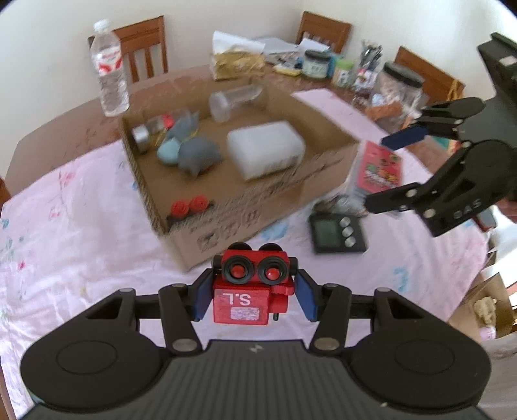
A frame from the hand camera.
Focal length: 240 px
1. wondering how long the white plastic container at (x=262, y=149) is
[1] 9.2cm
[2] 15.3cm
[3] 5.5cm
1
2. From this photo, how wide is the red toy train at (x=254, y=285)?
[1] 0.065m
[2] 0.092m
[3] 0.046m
3
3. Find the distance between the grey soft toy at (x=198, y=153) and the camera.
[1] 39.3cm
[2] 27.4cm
2
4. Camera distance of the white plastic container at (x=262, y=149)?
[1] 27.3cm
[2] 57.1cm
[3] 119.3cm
1
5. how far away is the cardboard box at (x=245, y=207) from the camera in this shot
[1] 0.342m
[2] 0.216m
2
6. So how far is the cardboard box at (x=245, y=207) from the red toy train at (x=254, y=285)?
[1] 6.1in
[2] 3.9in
2
